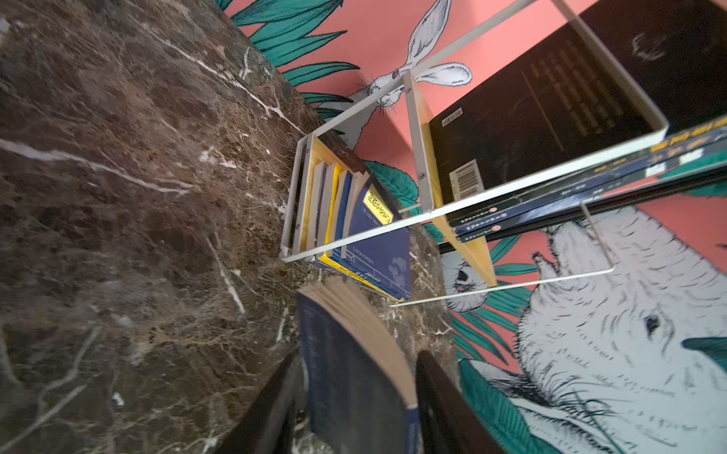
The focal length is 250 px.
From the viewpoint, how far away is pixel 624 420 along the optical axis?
594 millimetres

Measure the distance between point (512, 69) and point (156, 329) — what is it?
41.1 cm

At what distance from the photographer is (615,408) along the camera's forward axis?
608 mm

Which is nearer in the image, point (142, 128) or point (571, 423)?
point (142, 128)

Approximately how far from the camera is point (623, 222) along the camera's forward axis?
74.1cm

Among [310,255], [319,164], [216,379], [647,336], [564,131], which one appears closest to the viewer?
[564,131]

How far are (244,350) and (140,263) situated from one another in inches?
4.87

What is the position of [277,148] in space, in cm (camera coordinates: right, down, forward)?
(-12.0, -10.2, 39.1)

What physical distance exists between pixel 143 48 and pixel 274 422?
35.8 centimetres

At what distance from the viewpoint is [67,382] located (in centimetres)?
16.6

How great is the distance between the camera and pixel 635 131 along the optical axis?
0.568 feet

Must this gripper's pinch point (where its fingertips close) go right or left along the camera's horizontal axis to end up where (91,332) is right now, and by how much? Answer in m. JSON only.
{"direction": "left", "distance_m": 0.186}

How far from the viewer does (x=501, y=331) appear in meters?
0.805

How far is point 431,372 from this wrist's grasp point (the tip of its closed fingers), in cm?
2.9

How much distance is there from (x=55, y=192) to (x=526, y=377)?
990 mm

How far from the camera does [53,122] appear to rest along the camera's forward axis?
0.196 meters

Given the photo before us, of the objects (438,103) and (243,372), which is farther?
(438,103)

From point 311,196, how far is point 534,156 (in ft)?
0.862

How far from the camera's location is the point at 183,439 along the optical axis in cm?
20.5

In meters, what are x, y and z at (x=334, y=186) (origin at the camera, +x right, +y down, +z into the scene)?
(-0.031, -0.044, 0.365)

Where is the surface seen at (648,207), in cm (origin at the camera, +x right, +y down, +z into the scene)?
(82.9, -3.0, 72.2)

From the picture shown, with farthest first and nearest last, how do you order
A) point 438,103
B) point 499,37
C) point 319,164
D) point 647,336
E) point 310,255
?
1. point 647,336
2. point 438,103
3. point 499,37
4. point 319,164
5. point 310,255

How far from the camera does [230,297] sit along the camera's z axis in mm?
268

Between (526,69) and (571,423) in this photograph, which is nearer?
(526,69)

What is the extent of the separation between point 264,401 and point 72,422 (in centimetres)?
19.7

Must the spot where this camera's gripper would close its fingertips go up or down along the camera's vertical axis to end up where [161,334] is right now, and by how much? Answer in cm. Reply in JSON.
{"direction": "down", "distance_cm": 3.9}

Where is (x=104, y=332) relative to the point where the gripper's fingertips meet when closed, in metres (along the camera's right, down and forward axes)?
(-0.182, 0.027, 0.092)
